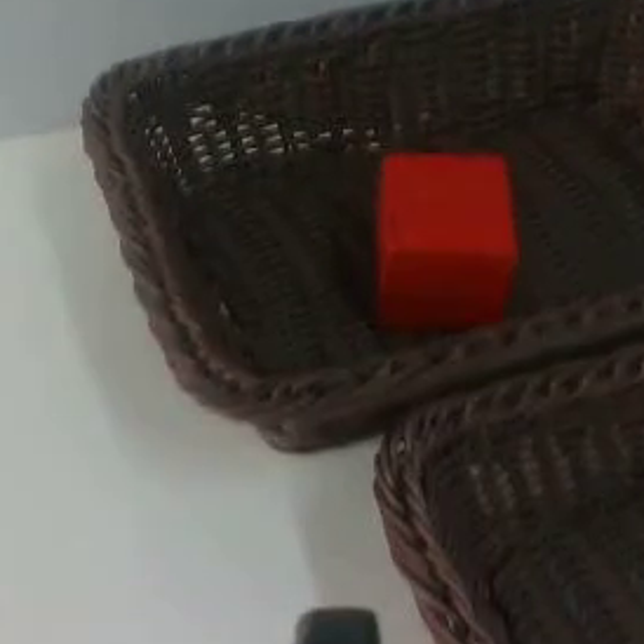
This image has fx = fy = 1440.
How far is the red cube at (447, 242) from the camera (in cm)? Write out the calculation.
Physical size ≈ 5.0 cm
Edges: (379, 242), (515, 242)
Apparent size = 515 - 379 = 136 px
Distance = focal length * physical size / apparent size = 1440 * 5.0 / 136 = 52.9 cm
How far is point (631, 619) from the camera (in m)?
0.491
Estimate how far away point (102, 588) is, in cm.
51.2
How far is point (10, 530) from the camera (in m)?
0.527
